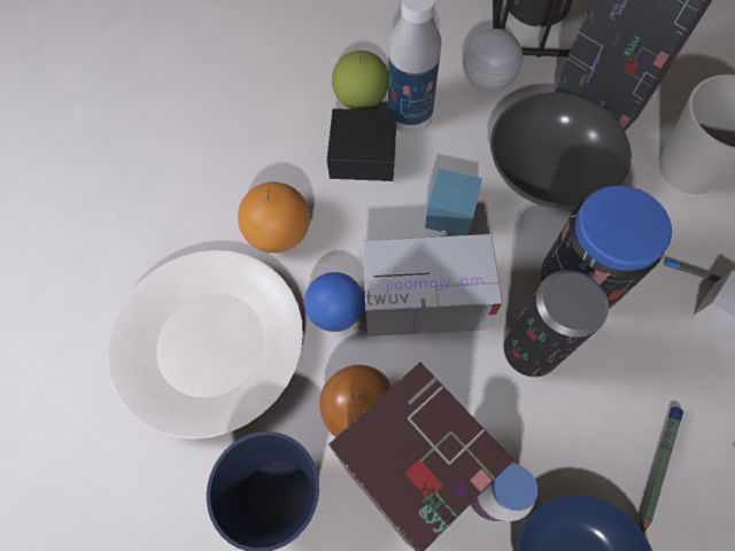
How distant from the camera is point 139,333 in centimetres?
54.7

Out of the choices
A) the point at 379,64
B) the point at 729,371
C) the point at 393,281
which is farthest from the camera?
the point at 379,64

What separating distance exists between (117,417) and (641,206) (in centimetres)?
49.9

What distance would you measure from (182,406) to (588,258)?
1.250ft

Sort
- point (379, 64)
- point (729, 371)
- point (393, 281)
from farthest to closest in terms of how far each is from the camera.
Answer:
point (379, 64) → point (729, 371) → point (393, 281)

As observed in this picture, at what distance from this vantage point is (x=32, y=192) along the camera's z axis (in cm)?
62.7

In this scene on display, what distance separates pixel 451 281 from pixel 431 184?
0.541ft

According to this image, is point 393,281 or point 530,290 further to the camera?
point 530,290

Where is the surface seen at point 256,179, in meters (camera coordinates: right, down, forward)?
(-0.123, -0.106, 0.627)

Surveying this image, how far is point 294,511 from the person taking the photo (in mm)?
487

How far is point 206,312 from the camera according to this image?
1.842ft

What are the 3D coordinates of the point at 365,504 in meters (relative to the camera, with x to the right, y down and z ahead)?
(-0.001, 0.199, 0.491)

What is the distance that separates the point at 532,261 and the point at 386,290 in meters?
0.179

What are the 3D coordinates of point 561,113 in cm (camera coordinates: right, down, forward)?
(21.4, -18.0, 62.7)

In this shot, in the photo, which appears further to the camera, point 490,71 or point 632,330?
point 490,71

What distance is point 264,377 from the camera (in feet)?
1.732

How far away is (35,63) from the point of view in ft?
2.305

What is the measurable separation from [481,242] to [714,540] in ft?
1.034

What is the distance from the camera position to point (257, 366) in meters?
0.538

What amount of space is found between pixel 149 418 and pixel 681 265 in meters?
0.530

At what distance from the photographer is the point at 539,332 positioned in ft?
1.433

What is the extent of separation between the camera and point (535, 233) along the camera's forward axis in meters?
0.592

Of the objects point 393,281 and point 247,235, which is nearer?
point 393,281
